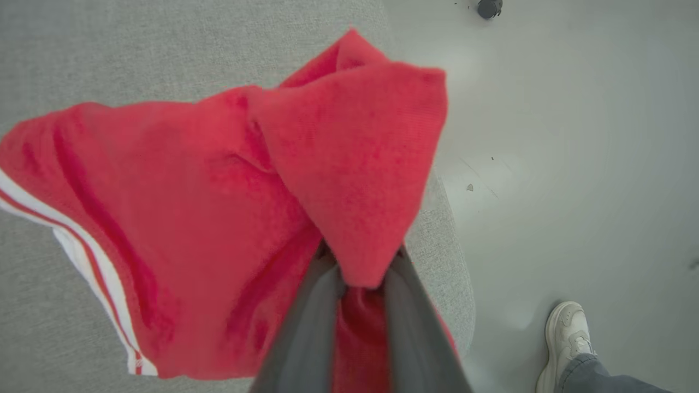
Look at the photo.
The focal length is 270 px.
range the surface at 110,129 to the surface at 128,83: 4 inches
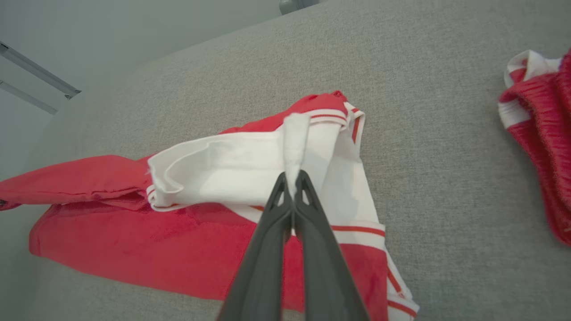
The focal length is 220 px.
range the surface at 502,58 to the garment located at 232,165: 9 inches
